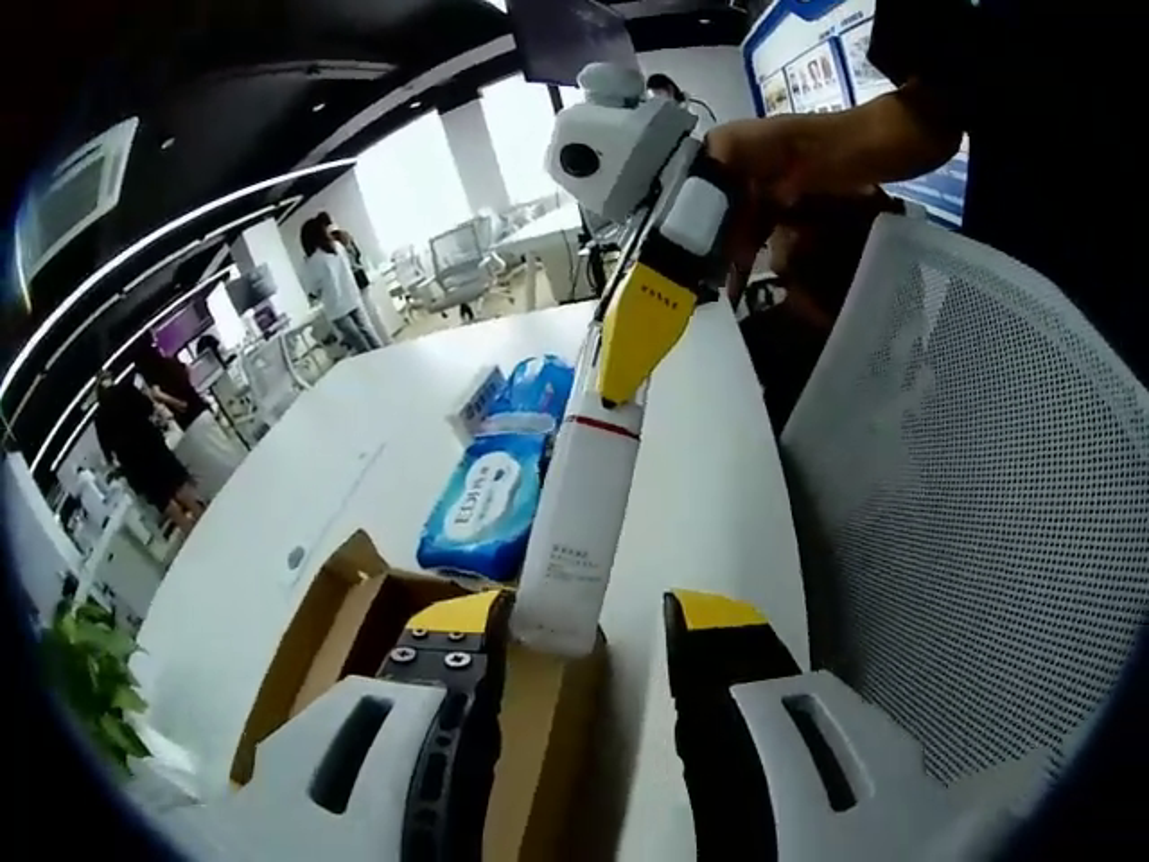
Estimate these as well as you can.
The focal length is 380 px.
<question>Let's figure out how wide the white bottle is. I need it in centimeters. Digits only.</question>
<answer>2.7</answer>
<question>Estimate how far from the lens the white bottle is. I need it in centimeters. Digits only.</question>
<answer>12.0</answer>
